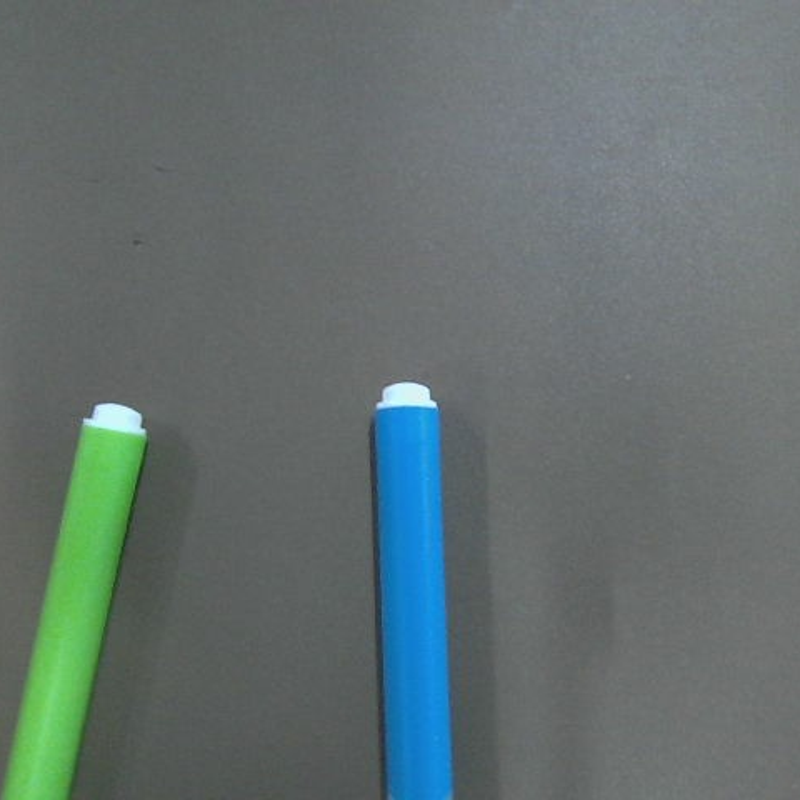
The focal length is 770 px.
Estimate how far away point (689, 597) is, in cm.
19.4
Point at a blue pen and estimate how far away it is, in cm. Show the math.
Pixel: (409, 417)
Edge pixels: (382, 593), (444, 590)
Apparent size = sqrt((444 - 382)**2 + (593 - 590)**2) = 62 px
Physical size ~ 1.5 cm
Distance = focal length * physical size / apparent size = 770 * 1.5 / 62 = 18.6 cm
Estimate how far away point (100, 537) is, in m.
0.188
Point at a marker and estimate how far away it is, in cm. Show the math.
Pixel: (112, 437)
Edge pixels: (46, 598), (107, 612)
Apparent size = sqrt((107 - 46)**2 + (612 - 598)**2) = 63 px
Physical size ~ 1.5 cm
Distance = focal length * physical size / apparent size = 770 * 1.5 / 63 = 18.3 cm
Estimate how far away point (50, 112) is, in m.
0.215
